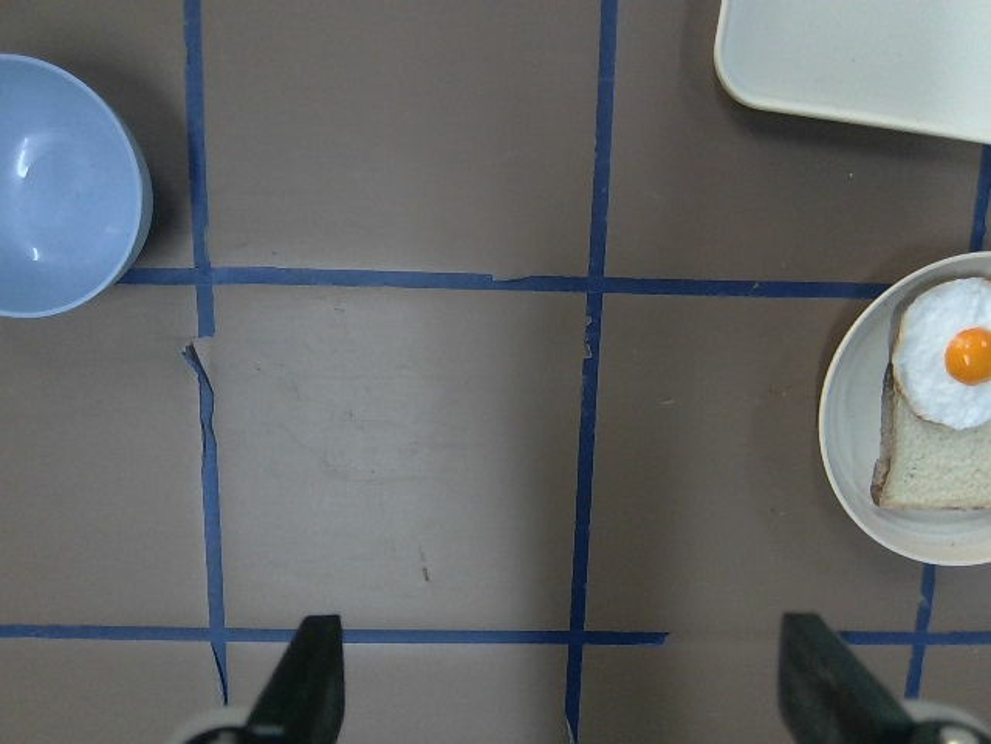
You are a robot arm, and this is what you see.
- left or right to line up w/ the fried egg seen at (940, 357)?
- Right
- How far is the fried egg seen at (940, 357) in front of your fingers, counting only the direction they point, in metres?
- 0.28 metres
